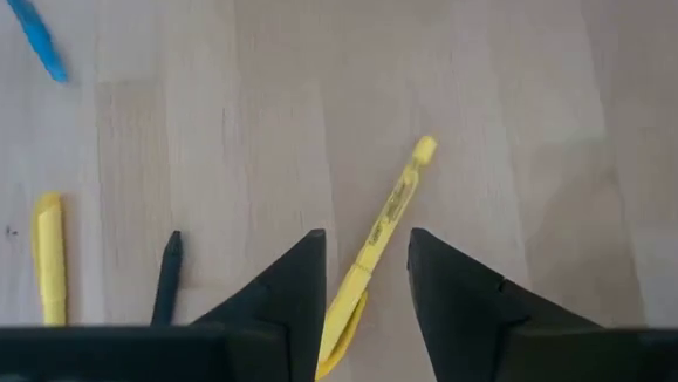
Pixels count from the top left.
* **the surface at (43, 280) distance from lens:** 21.7 cm
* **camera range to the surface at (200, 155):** 21.6 cm
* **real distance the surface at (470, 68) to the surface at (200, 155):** 15.4 cm
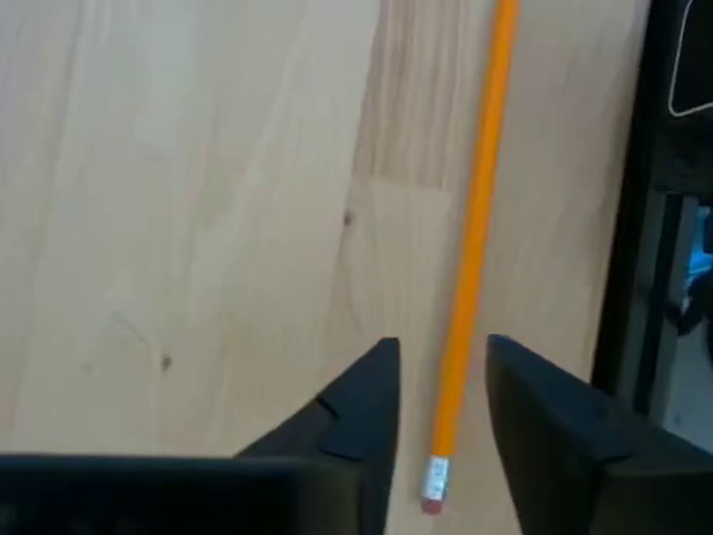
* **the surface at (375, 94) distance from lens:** 17.9 cm
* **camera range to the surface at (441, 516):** 17.2 cm
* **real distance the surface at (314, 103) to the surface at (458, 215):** 6.6 cm
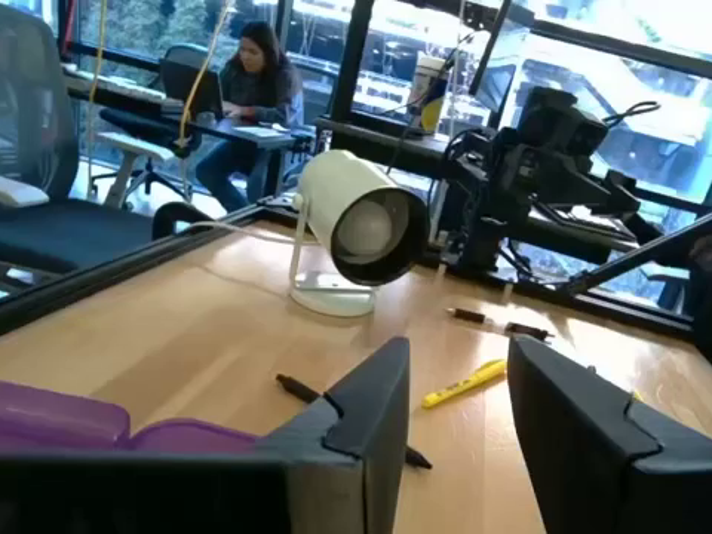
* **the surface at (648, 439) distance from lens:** 5.7 cm
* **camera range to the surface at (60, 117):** 166.8 cm
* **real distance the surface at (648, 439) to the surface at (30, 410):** 35.7 cm
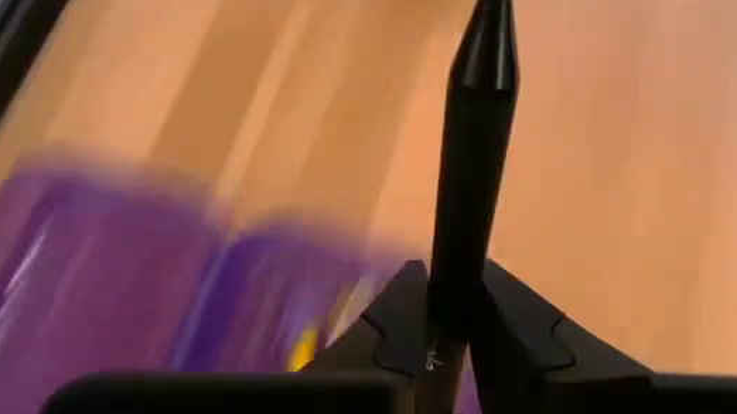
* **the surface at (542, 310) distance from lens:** 7.6 cm
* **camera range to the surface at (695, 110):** 29.0 cm
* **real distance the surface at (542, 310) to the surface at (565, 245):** 21.0 cm
